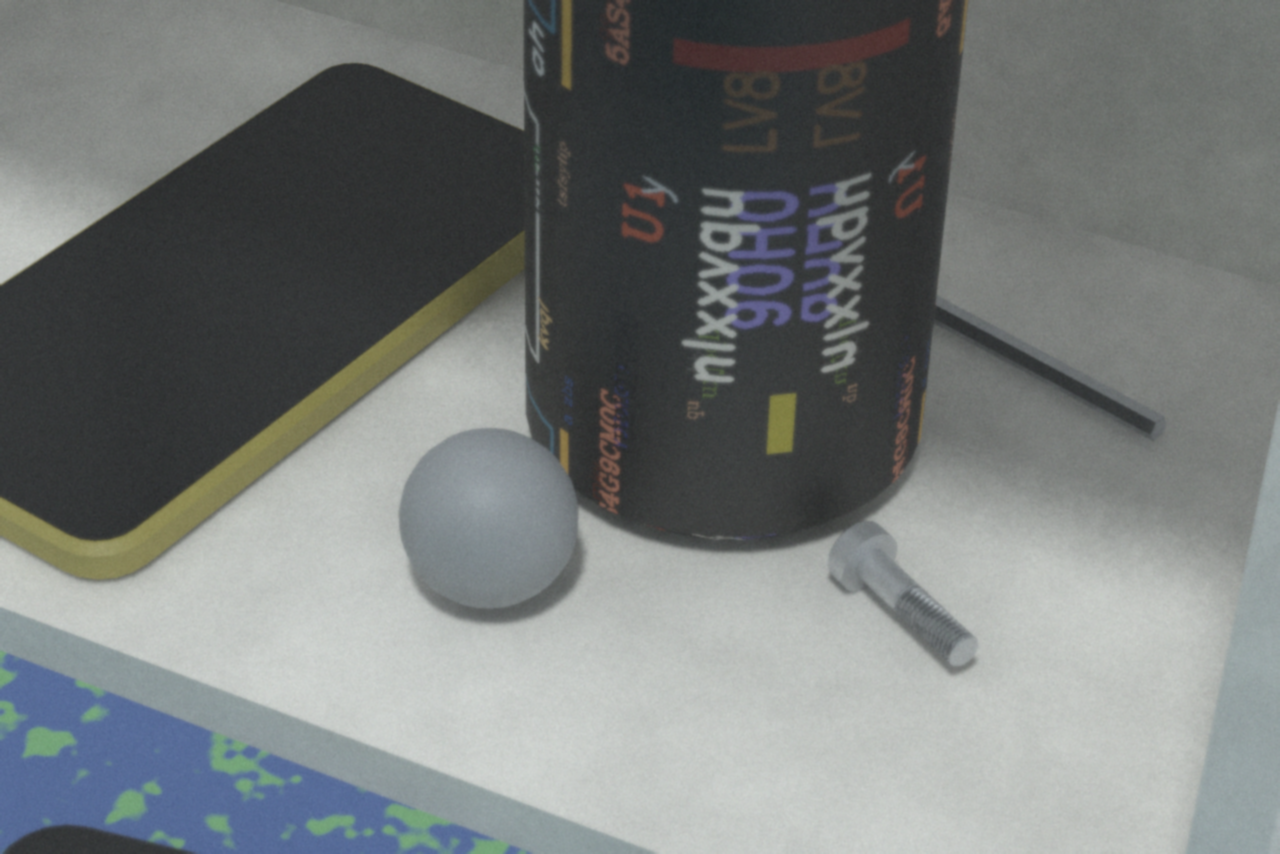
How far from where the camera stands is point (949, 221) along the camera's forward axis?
22.23 inches

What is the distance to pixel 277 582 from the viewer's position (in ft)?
1.583

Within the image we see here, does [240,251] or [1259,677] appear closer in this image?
[1259,677]

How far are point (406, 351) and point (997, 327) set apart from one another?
0.107 metres

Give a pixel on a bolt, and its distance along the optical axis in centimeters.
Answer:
(878,571), 47.6 centimeters

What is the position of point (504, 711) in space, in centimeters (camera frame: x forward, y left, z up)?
(46.1, 2.1, -4.5)

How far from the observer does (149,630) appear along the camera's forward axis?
473mm

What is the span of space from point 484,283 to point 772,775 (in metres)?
0.127

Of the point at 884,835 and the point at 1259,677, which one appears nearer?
the point at 1259,677

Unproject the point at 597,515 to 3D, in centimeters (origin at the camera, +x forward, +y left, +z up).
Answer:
(49.7, 0.7, -1.5)

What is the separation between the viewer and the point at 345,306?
527 millimetres

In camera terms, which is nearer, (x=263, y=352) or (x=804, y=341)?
(x=804, y=341)

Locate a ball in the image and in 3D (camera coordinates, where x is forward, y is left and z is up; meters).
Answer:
[488, 518], at (0.459, 0.024, -0.014)

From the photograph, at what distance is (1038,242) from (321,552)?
15.8cm

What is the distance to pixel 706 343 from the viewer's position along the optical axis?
1.506 feet

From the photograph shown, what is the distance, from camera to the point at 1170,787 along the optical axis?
0.451 meters

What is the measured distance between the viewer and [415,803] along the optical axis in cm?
45.8

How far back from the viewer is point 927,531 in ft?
1.626

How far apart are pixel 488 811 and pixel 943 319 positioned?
0.460ft
